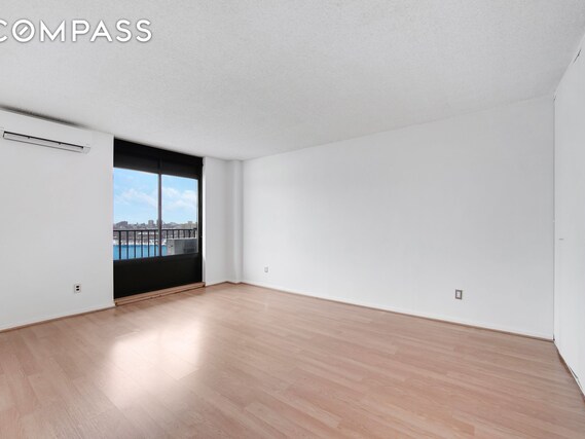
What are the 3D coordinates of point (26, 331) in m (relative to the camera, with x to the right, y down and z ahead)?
(-3.06, 1.29, 3.05)

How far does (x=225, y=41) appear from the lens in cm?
187

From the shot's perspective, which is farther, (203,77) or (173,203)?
(173,203)

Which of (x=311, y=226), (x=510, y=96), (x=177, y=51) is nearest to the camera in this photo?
(x=177, y=51)

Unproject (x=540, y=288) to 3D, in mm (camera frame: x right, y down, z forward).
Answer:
(2592, 719, 2692)

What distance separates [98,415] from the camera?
1.69 m

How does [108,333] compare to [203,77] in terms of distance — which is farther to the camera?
[108,333]

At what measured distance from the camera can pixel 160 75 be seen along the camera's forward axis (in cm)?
231

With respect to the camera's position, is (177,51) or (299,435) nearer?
(299,435)

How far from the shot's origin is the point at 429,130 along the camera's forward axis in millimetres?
3380

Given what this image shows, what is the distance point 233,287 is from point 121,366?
9.61 ft

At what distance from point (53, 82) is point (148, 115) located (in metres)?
0.86

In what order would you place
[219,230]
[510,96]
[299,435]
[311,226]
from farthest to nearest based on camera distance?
[219,230]
[311,226]
[510,96]
[299,435]

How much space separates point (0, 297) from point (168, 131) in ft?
9.04

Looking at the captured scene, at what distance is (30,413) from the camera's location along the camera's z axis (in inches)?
67.8

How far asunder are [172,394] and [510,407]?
7.62ft

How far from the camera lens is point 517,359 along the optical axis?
2.32 meters

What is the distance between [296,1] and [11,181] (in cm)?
379

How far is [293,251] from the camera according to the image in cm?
479

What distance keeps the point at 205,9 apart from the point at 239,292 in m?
4.15

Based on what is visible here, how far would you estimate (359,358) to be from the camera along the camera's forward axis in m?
2.40

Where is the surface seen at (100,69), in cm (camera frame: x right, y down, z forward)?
(-161, -126, 222)

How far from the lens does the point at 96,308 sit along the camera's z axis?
12.4 feet
